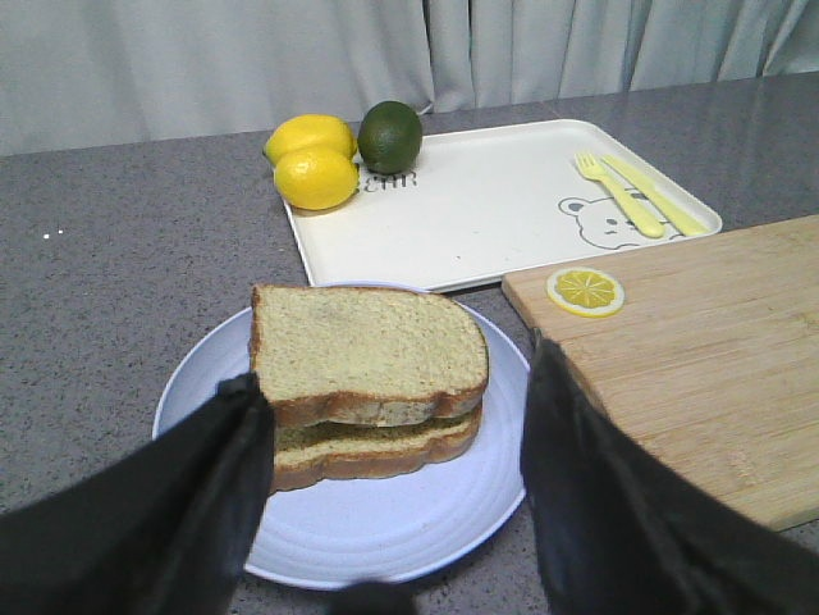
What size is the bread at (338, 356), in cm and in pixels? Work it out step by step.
True size ≈ 13.8 cm
Endpoints: (251, 356), (488, 356)
Apparent size = 488 - 251 = 237 px
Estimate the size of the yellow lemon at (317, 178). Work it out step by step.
True size ≈ 7.6 cm
Endpoints: (274, 178), (357, 178)
Apparent size = 357 - 274 = 83 px
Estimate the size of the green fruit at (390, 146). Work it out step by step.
True size ≈ 7.2 cm
Endpoints: (390, 101), (390, 173)
Apparent size = 173 - 101 = 72 px
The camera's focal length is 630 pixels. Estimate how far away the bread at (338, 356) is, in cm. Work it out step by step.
Depth = focal length × true size / apparent size = 630 × 13.8 / 237 = 36.7 cm
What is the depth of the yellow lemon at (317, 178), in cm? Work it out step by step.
Depth = focal length × true size / apparent size = 630 × 7.6 / 83 = 57.7 cm
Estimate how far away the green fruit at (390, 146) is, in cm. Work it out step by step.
Depth = focal length × true size / apparent size = 630 × 7.2 / 72 = 63.0 cm
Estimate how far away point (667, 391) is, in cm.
39.9
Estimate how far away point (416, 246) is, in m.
0.55
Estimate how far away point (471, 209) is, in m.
0.60
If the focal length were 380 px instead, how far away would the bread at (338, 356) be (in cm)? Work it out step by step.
Depth = focal length × true size / apparent size = 380 × 13.8 / 237 = 22.1 cm
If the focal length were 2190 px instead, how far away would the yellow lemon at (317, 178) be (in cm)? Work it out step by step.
Depth = focal length × true size / apparent size = 2190 × 7.6 / 83 = 200.5 cm
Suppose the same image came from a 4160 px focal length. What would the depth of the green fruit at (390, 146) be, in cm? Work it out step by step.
Depth = focal length × true size / apparent size = 4160 × 7.2 / 72 = 416.0 cm
